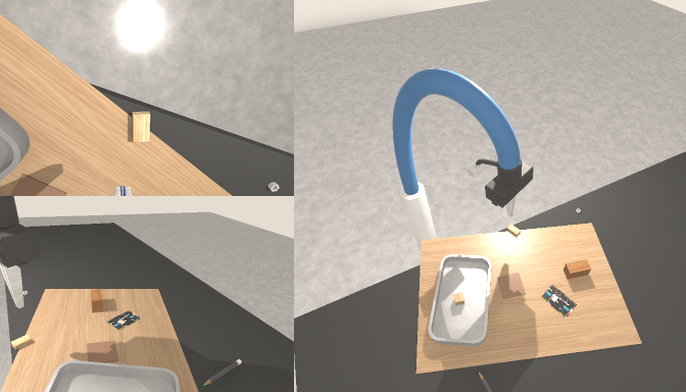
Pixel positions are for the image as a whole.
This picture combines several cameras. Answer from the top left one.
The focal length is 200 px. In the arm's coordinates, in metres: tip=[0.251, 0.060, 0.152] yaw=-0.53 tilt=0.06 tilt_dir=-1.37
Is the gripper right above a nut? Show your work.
Nut: at (273, 186)
Where the gripper would land: (117, 127)
Offset right in the image: about 0.247 m
Offset up in the image: about -0.116 m
Image right, in the arm's axes = (cos(yaw), sin(yaw)) = (cos(-0.53), sin(-0.53)) = (0.863, -0.506)
Image up, in the arm's axes = (-sin(yaw), cos(yaw)) = (0.506, 0.863)
Move = offset right * image right + offset up * image up = 0.247 * (0.863, -0.506) + (-0.116) * (0.506, 0.863) = (0.154, -0.225) m
New position = tip + move = (0.251, 0.060) + (0.154, -0.225) = (0.405, -0.165) m
Length of the move = sqrt(0.154^2 + (-0.225)^2) = 0.273 m
Lined up (within 0.02 m)? 0.273 >= 0.02, so no
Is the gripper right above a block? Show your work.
Block: at (140, 126)
Where the gripper would land: (117, 127)
Offset right in the image: about 0.030 m
Offset up in the image: about 0.004 m
Image right, in the arm's axes = (cos(yaw), sin(yaw)) = (cos(-0.53), sin(-0.53)) = (0.863, -0.506)
Image up, in the arm's axes = (-sin(yaw), cos(yaw)) = (0.506, 0.863)
Move = offset right * image right + offset up * image up = 0.030 * (0.863, -0.506) + 0.004 * (0.506, 0.863) = (0.028, -0.012) m
New position = tip + move = (0.251, 0.060) + (0.028, -0.012) = (0.279, 0.048) m
Length of the move = sqrt(0.028^2 + (-0.012)^2) = 0.030 m
Lined up (within 0.02 m)? 0.030 >= 0.02, so no
